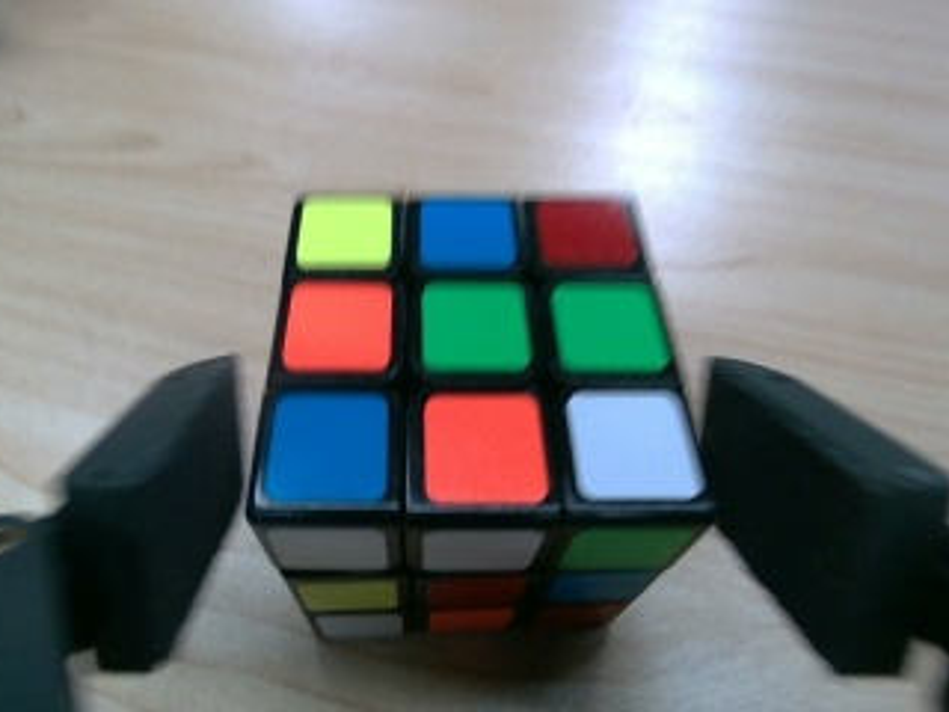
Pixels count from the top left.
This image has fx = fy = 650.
the cube span across = 4.8 centimetres
the cube len = 7.5 centimetres
depth reading for the cube = 7.3 centimetres
